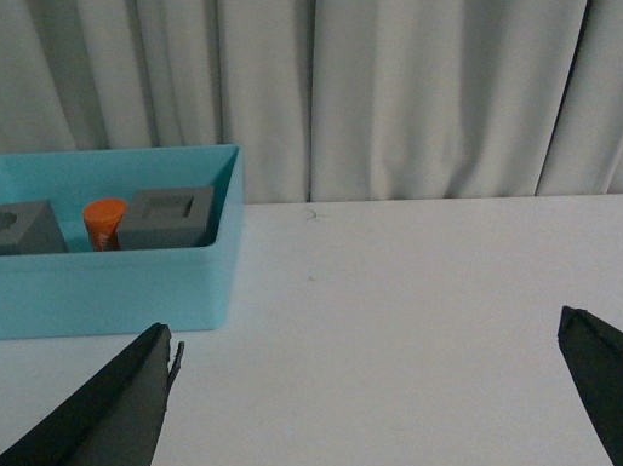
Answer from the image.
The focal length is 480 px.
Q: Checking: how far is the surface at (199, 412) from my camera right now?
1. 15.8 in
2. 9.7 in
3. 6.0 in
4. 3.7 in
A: 1
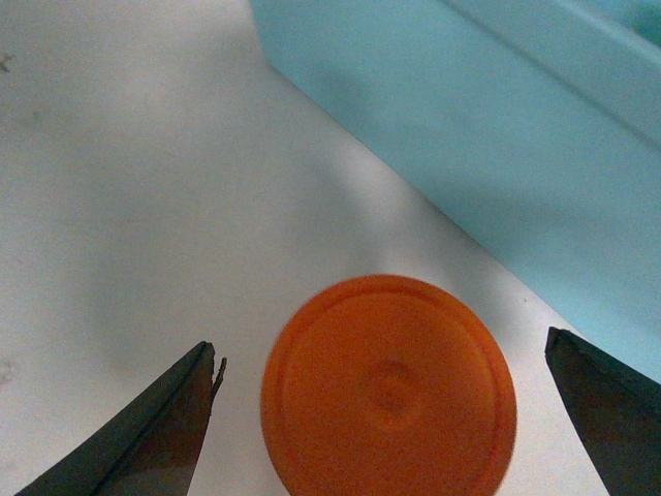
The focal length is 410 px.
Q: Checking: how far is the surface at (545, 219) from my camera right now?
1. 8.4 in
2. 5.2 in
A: 2
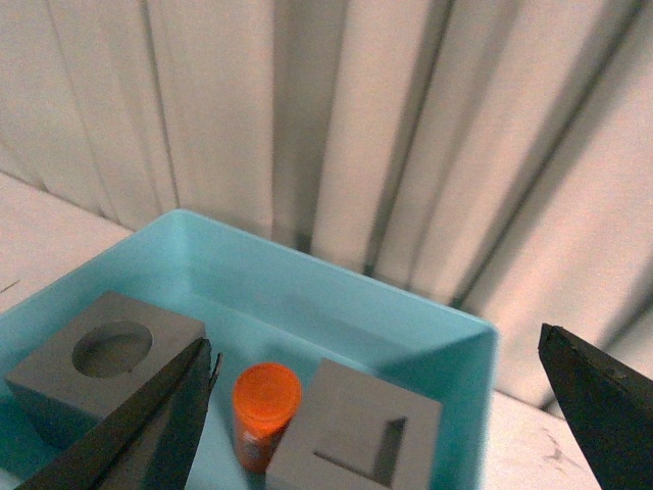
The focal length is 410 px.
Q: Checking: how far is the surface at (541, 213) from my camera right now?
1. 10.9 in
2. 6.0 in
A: 1
